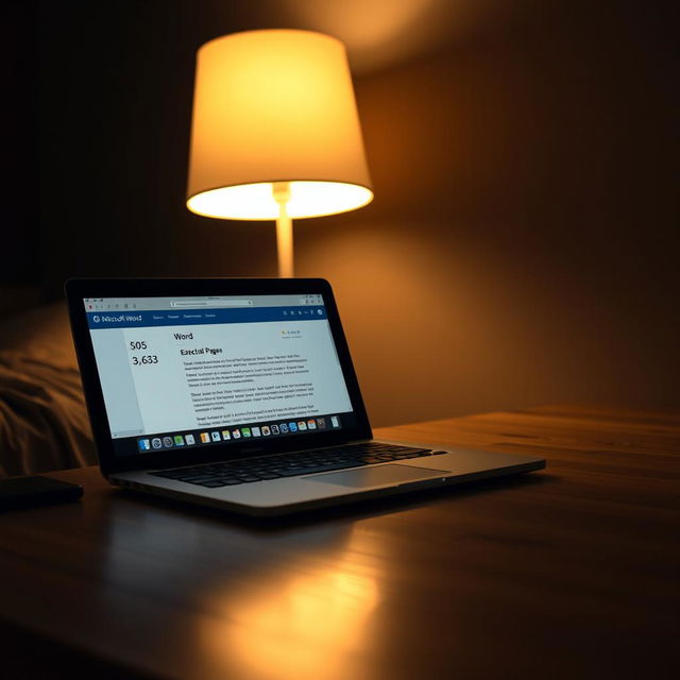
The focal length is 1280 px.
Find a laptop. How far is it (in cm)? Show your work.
Pixel: (243, 397)
Edges: (73, 334), (532, 470)
Size in pixels = sqrt((532 - 73)^2 + (470 - 334)^2) = 479 px
True size ≈ 44.6 cm
Distance from the camera = focal length * true size / size in pixels = 1280 * 44.6 / 479 = 119.2 cm
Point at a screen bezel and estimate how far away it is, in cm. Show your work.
Pixel: (202, 289)
Edges: (77, 349), (359, 389)
Size in pixels = sqrt((359 - 77)^2 + (389 - 349)^2) = 285 px
True size ≈ 26.8 cm
Distance from the camera = focal length * true size / size in pixels = 1280 * 26.8 / 285 = 120.4 cm
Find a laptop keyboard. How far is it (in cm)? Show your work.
Pixel: (290, 464)
Edges: (150, 473), (445, 452)
Size in pixels = sqrt((445 - 150)^2 + (473 - 452)^2) = 296 px
True size ≈ 26.2 cm
Distance from the camera = focal length * true size / size in pixels = 1280 * 26.2 / 296 = 113.3 cm
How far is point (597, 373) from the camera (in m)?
1.909
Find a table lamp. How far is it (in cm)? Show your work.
Pixel: (274, 133)
Edges: (266, 31), (289, 275)
Size in pixels = sqrt((289 - 266)^2 + (275 - 31)^2) = 245 px
True size ≈ 37.2 cm
Distance from the camera = focal length * true size / size in pixels = 1280 * 37.2 / 245 = 194.4 cm
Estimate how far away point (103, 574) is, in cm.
86.6
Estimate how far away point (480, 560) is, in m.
0.888
